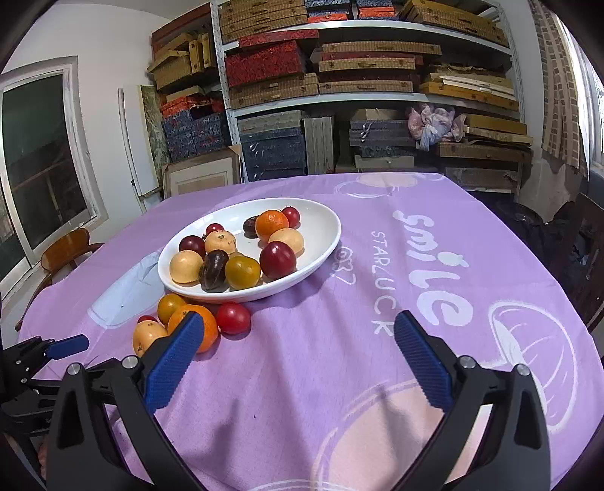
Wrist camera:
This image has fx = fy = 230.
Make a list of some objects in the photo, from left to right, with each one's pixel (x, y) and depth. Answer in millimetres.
- beige round fruit: [145, 332], 168 mm
- orange fruit: [168, 303], 208 mm
- beige round fruit: [185, 267], 257 mm
- orange fruit: [211, 332], 186 mm
- dark brown fruit: [212, 276], 242 mm
- beige round fruit: [223, 240], 300 mm
- red tomato: [231, 318], 199 mm
- dark brown fruit: [248, 226], 349 mm
- orange fruit: [269, 221], 309 mm
- red tomato: [277, 260], 244 mm
- red patterned box: [286, 57], 910 mm
- beige round fruit: [291, 237], 286 mm
- red tomato: [293, 215], 353 mm
- white oval plate: [320, 227], 334 mm

